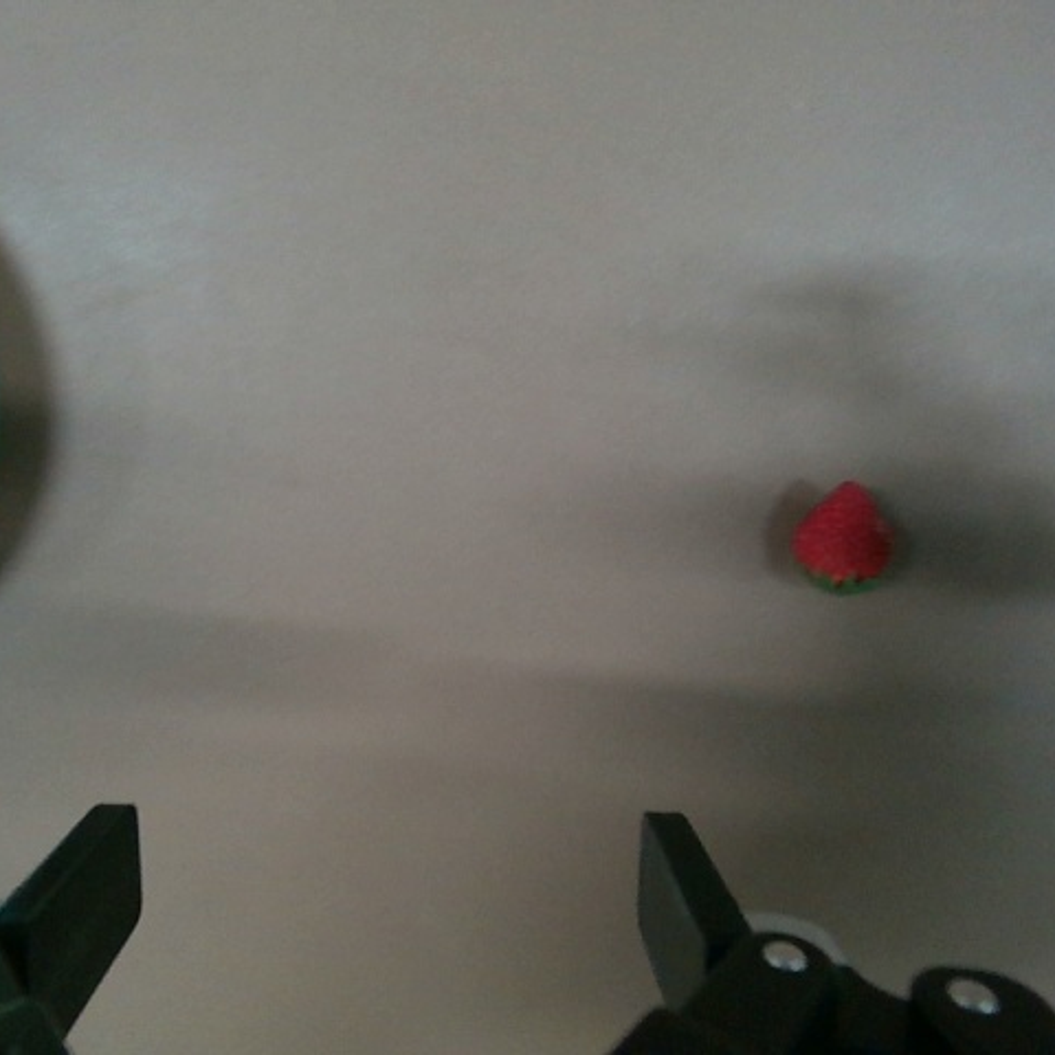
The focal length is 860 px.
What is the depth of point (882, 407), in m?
0.297
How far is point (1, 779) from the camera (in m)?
0.341
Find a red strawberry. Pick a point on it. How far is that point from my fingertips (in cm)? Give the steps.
Where the fingertips would meet: at (390, 859), depth ≈ 16.4 cm
Red strawberry: at (845, 532), depth ≈ 28.7 cm
Forward = object depth - fingertip depth = 28.7 - 16.4 = 12.3 cm
Right of the fingertips ≈ 14.6 cm
Down from the fingertips ≈ -6.4 cm
Total distance = sqrt(forward^2 + right^2 + down^2) = sqrt(12.3^2 + 14.6^2 + (-6.4)^2) = 20.1 cm
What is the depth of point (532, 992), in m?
0.345
